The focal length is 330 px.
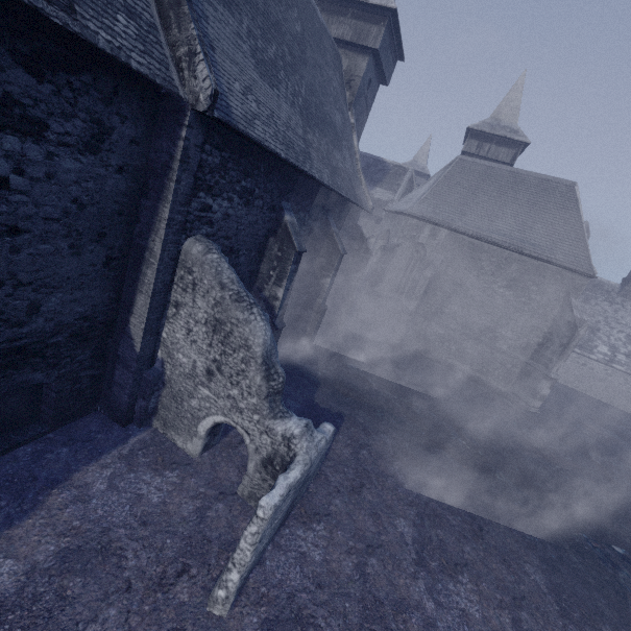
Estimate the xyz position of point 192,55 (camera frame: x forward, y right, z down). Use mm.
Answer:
(5484, -2026, -4264)

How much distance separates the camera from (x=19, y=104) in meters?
4.20

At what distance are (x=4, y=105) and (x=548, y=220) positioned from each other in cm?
2208

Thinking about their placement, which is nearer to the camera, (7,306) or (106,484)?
(7,306)

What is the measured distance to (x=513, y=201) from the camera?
1945cm

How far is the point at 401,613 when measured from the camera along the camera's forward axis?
6040 millimetres

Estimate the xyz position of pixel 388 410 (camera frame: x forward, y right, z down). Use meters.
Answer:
(12.98, 2.83, 3.70)

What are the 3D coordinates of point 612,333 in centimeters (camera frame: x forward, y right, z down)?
(2763, 2435, 147)

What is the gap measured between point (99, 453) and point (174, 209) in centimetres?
525

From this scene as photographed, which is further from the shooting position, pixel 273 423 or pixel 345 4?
pixel 345 4

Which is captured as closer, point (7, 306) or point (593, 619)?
point (7, 306)

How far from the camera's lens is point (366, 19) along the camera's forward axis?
619 inches

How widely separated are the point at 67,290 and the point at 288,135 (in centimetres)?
647

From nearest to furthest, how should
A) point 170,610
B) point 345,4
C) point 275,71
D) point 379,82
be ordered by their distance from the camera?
point 170,610 → point 275,71 → point 345,4 → point 379,82

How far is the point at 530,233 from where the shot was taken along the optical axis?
1830 centimetres

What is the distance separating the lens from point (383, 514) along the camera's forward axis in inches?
317

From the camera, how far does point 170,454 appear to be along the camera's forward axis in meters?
7.49

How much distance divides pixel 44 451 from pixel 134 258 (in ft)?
13.7

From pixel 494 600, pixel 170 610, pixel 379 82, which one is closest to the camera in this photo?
pixel 170 610

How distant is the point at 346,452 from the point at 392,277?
1400 cm

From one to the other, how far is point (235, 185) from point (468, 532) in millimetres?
10292

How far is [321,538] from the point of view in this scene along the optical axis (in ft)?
22.5

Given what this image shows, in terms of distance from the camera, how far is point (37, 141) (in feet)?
14.8
